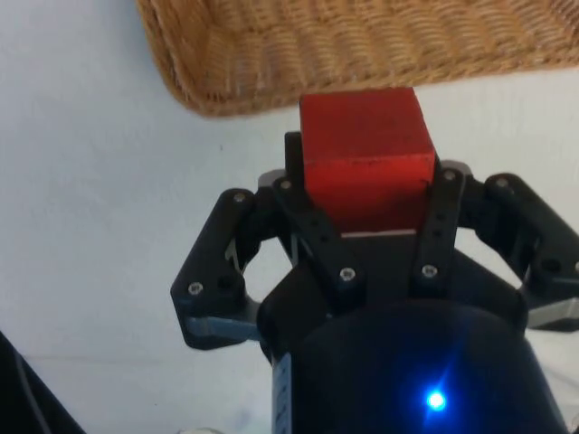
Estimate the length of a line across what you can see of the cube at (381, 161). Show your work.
Actual size ≈ 4.1 cm
Edges: (304, 165), (436, 159)
Apparent size = √((436 − 304)² + (165 − 159)²) = 132 px
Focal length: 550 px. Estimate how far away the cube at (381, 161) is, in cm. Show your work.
Distance from the camera = focal length × actual size / apparent size = 550 × 4.1 / 132 = 17.1 cm
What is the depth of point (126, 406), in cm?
76.7
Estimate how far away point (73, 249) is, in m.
0.533
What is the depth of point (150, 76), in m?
0.409
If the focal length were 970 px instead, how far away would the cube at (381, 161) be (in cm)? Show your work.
Distance from the camera = focal length × actual size / apparent size = 970 × 4.1 / 132 = 30.1 cm
